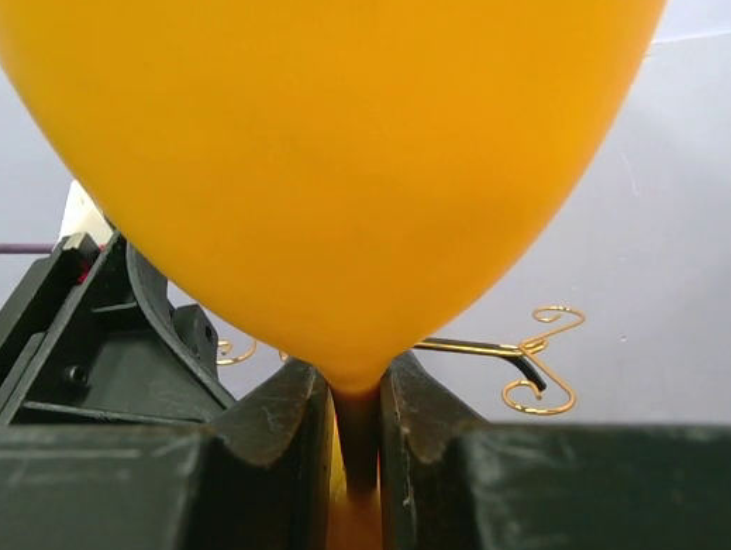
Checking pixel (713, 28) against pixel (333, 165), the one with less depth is pixel (333, 165).
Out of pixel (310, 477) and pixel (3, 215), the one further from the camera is pixel (3, 215).
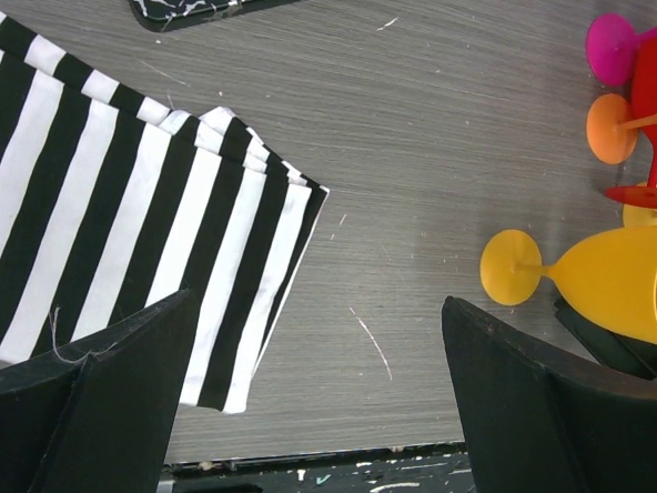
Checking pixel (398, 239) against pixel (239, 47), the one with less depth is pixel (239, 47).
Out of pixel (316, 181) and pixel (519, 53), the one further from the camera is pixel (519, 53).
